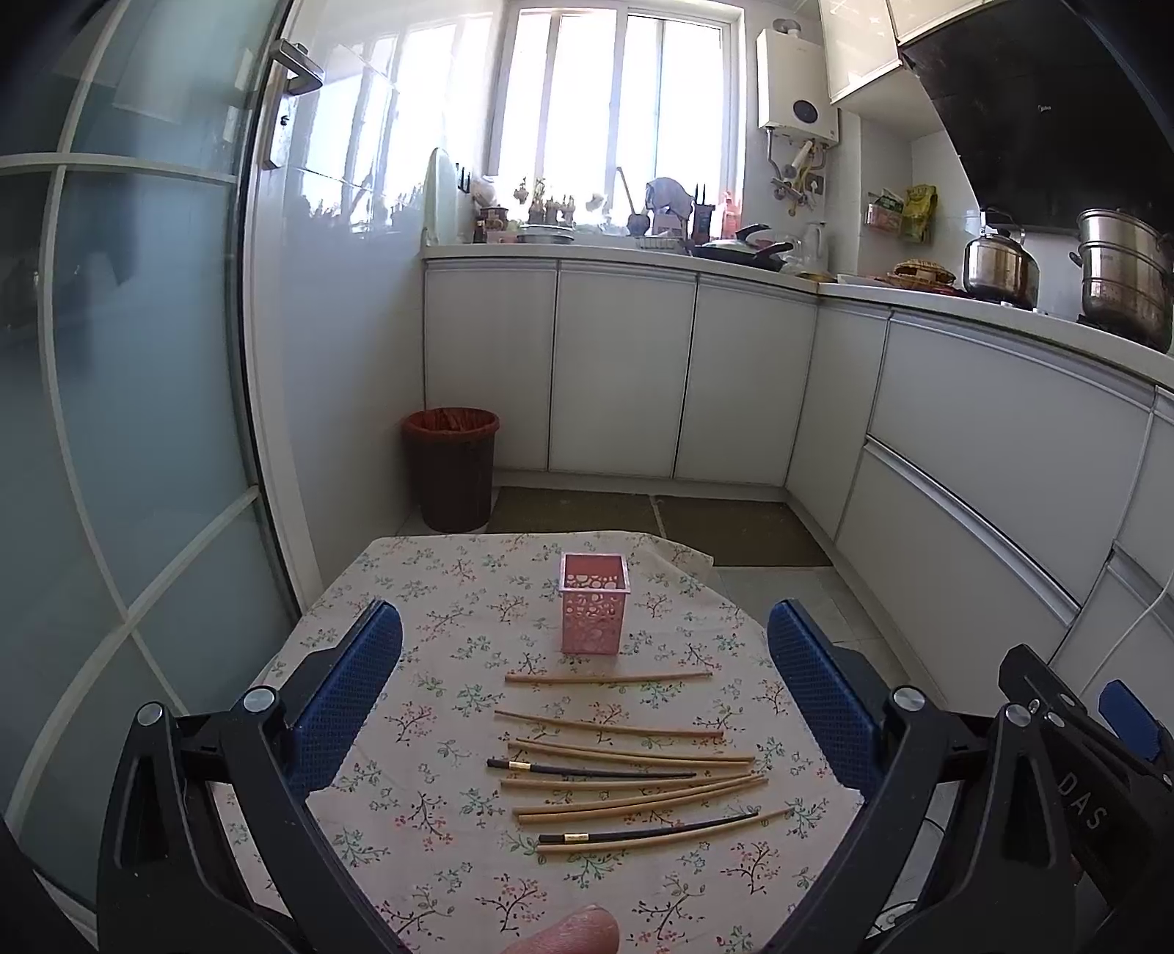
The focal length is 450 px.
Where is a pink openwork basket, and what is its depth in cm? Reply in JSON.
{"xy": [601, 574], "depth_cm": 54.2}
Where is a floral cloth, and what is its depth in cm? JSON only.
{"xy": [413, 813], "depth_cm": 29.8}
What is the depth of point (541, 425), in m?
1.39
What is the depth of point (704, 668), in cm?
50.0
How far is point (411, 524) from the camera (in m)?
1.24
